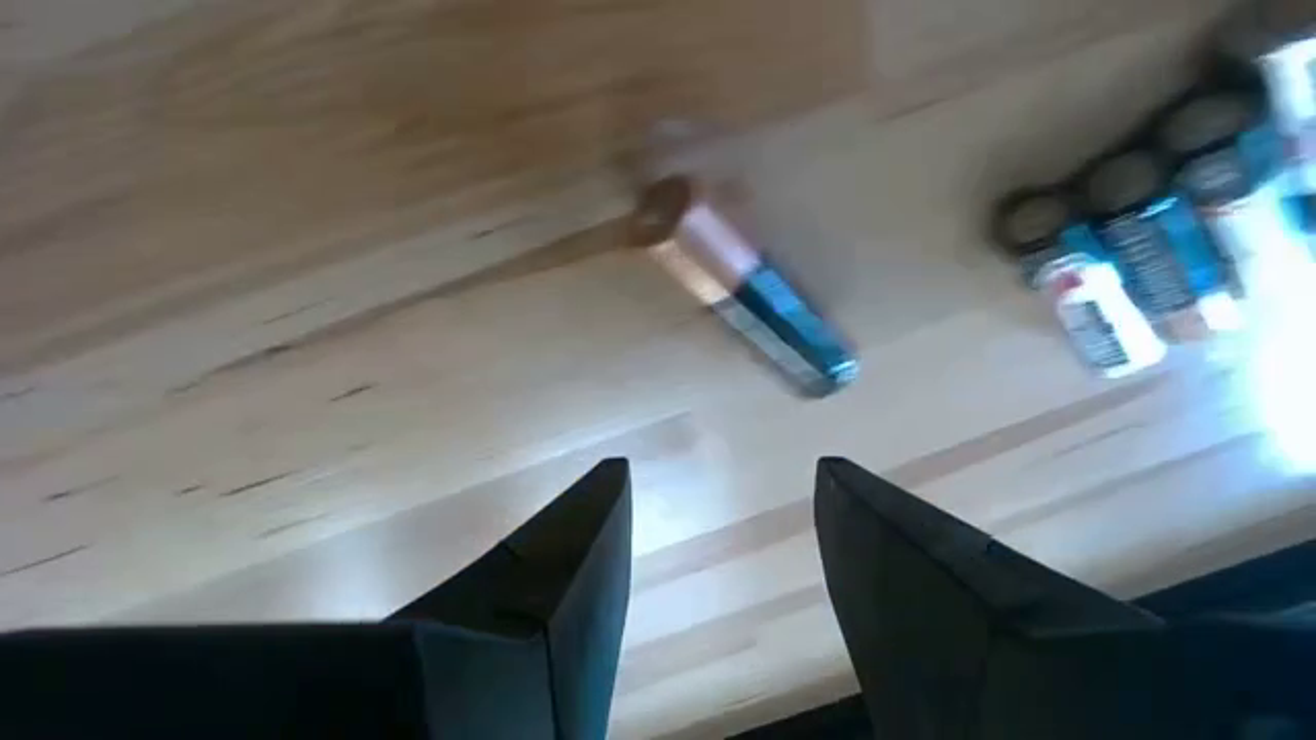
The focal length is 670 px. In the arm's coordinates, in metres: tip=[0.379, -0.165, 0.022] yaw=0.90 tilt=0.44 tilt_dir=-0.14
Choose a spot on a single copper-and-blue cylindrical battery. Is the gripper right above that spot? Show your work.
Single copper-and-blue cylindrical battery: pixel (753, 319)
Where the gripper would land: (690, 368)
Offset right in the picture ≈ 0.008 m
Offset up in the picture ≈ 0.018 m
Picture right, in the arm's axes = (cos(yaw), sin(yaw)) = (cos(0.90), sin(0.90)) = (0.622, 0.783)
Picture up, in the arm's axes = (-sin(yaw), cos(yaw)) = (-0.783, 0.622)
Move = offset right × picture right + offset up × picture up = 0.008 × (0.622, 0.783) + 0.018 × (-0.783, 0.622) = (-0.009, 0.017) m
New position = tip + move = (0.379, -0.165) + (-0.009, 0.017) = (0.370, -0.148) m
Length of the move = √((-0.009)² + 0.017²) = 0.019 m
Lined up (within 0.02 m)? 0.019 < 0.02, so yes
